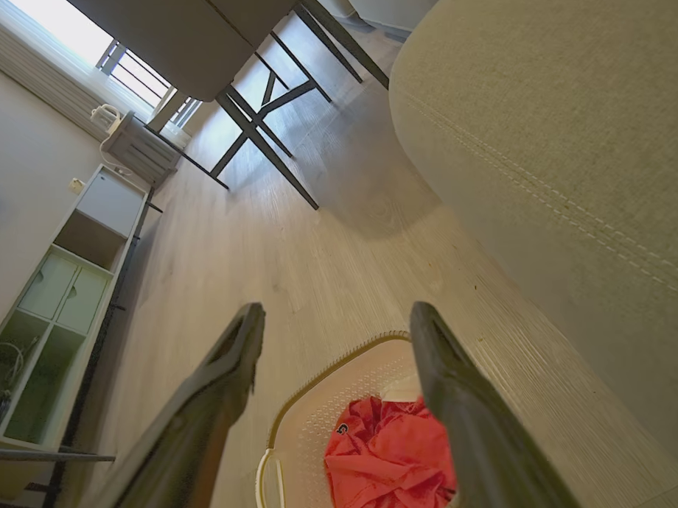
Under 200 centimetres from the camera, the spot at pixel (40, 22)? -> No
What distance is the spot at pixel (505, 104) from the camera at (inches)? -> 11.1 inches
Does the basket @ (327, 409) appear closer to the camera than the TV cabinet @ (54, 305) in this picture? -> Yes
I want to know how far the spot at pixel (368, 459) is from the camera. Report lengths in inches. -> 18.8 inches
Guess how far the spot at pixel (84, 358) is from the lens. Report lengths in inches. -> 60.4 inches
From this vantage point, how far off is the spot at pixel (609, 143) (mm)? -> 212 millimetres
